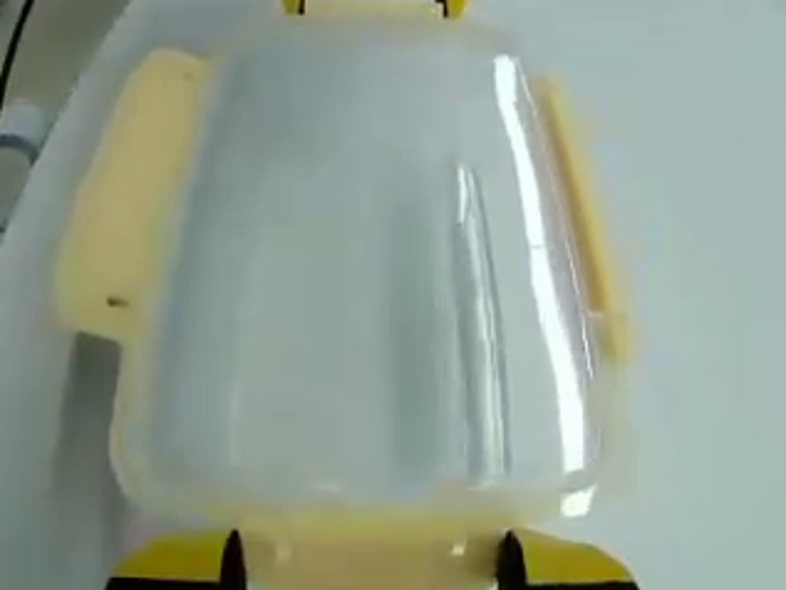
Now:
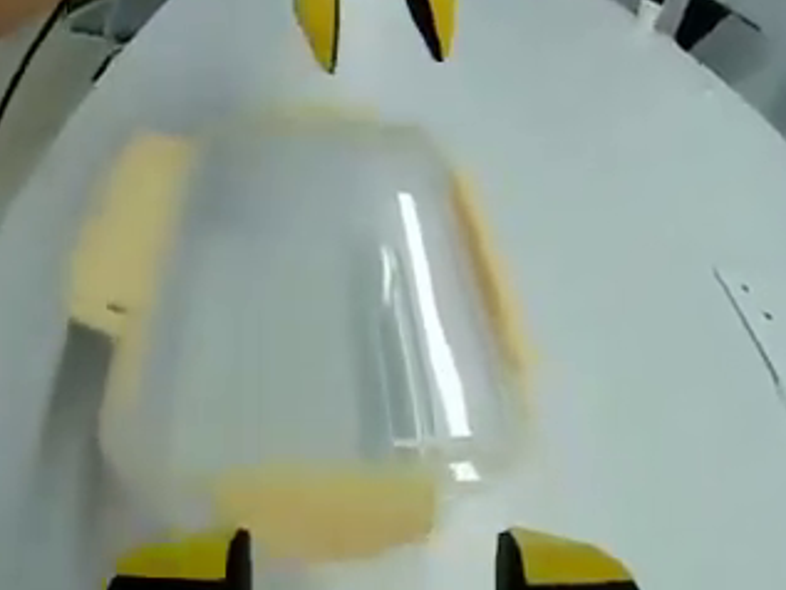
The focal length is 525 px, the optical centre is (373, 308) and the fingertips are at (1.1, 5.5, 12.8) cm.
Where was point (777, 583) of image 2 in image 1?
out of view
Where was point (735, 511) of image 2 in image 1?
[784, 498]
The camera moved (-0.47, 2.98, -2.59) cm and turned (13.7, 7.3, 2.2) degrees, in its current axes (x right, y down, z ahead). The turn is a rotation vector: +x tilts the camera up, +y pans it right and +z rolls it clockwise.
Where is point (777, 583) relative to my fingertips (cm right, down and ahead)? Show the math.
In image 1: out of view, so can't triangulate
Depth ≈ 20.6 cm
Right of the camera ≈ 23.7 cm
Down from the camera ≈ 16.2 cm
From the fingertips = (right, down, depth) - fingertips = (23.7, 16.2, 20.6) - (1.1, 5.5, 12.8) = (22.6, 10.7, 7.8) cm
Between the fingers? no
